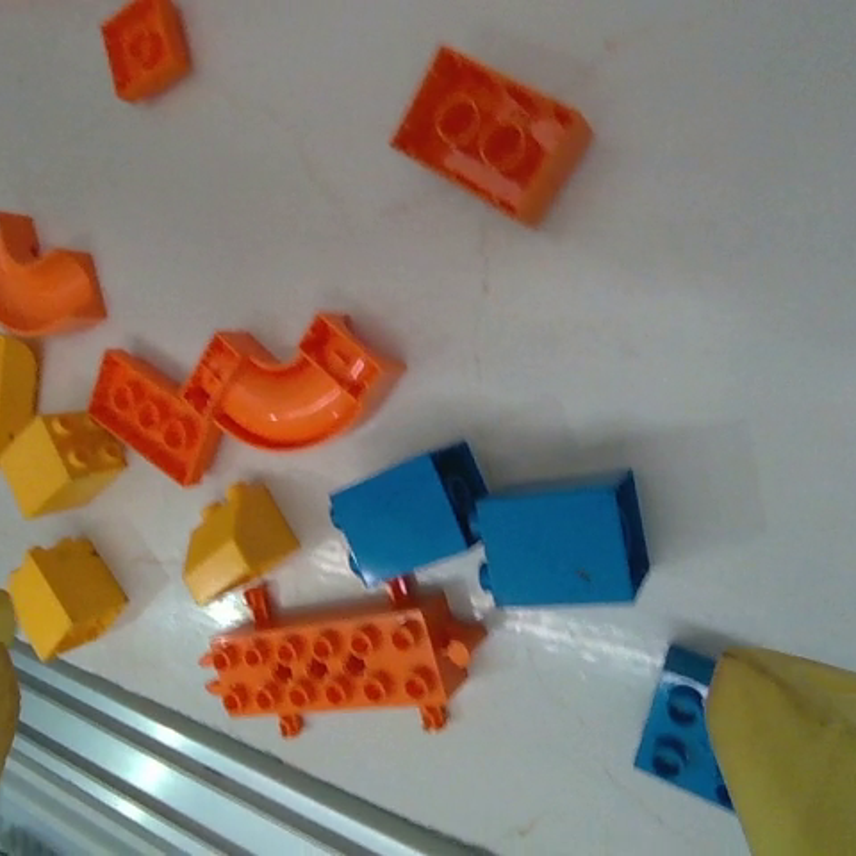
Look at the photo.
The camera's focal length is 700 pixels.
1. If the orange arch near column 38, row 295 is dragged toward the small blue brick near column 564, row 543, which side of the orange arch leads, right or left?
right
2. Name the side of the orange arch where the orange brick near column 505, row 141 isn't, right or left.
left
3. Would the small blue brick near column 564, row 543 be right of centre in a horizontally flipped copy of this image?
no
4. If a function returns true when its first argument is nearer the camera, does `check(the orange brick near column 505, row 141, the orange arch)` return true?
yes
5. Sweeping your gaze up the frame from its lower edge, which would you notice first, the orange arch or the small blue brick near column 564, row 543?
the small blue brick
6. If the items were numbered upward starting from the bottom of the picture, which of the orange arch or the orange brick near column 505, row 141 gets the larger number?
the orange brick
